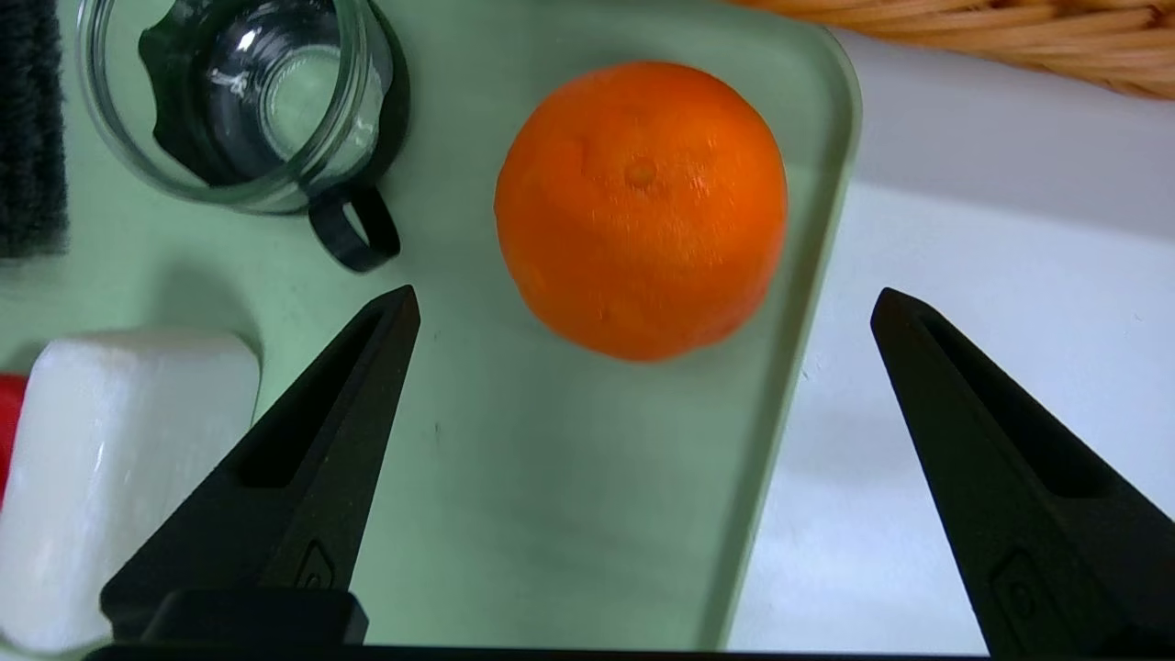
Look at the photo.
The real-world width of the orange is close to 6.8 cm.
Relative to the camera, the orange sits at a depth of 12.5 cm.
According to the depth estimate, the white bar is 15.7 cm from the camera.
